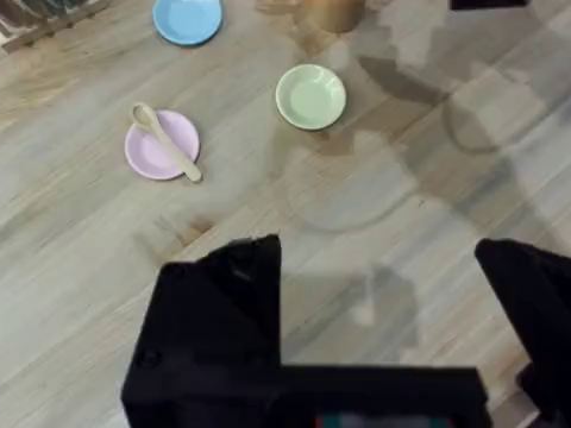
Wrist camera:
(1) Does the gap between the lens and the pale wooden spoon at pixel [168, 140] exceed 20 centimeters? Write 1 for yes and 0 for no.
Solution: 1
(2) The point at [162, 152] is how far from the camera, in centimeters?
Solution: 47.3
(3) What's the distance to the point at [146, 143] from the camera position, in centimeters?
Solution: 47.4
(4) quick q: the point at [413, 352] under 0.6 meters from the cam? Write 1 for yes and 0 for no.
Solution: 1
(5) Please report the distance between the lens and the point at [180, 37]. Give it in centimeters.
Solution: 50.1
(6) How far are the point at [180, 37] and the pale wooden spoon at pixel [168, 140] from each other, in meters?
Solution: 0.128
